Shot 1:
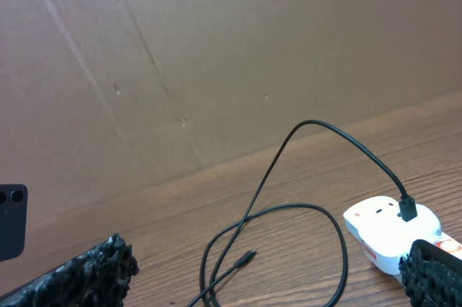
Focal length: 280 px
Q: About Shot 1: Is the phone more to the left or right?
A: Left.
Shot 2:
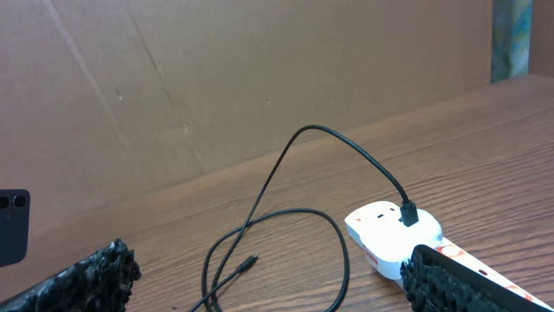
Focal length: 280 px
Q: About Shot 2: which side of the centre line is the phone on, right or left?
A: Left.
